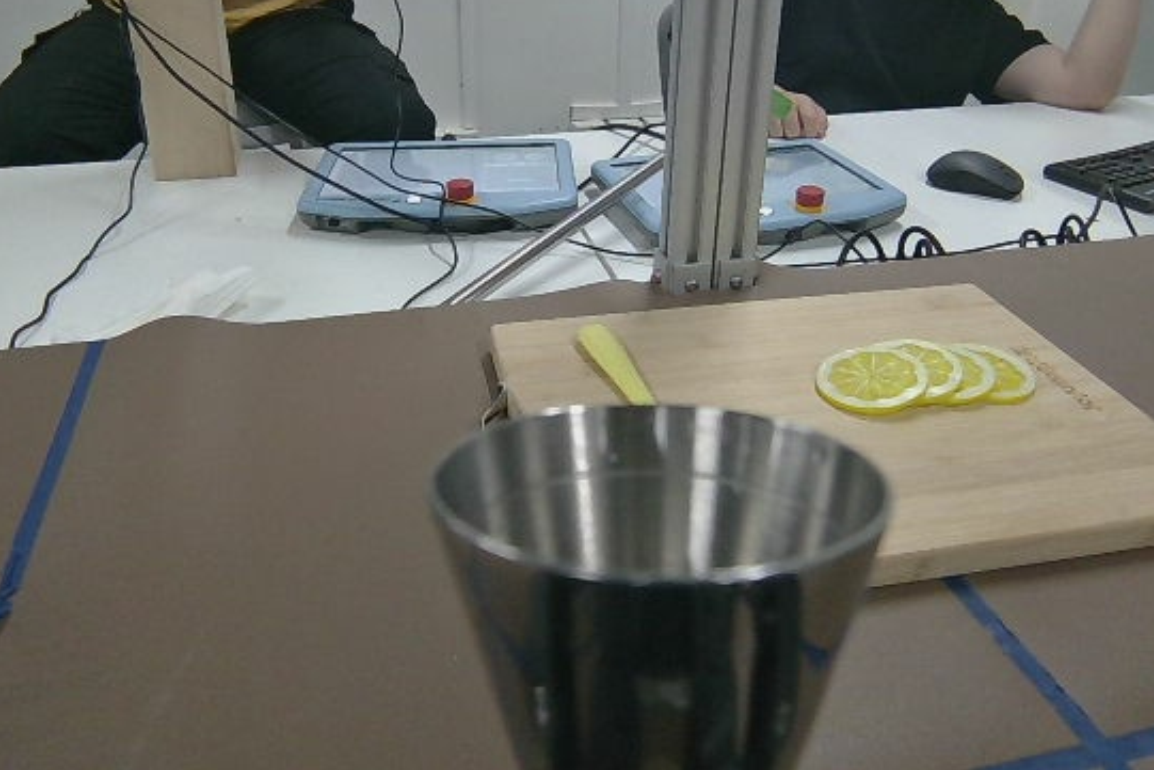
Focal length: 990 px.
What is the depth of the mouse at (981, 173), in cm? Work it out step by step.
Physical span ≈ 10.4 cm
Edges: (930, 165), (1022, 180)
Span in the image = √((1022 − 930)² + (180 − 165)²) = 93 px
Distance from the camera = focal length × physical span / span in the image = 990 × 10.4 / 93 = 110.7 cm
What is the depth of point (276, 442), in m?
0.521
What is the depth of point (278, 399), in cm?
55.9
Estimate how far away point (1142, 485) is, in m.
0.466
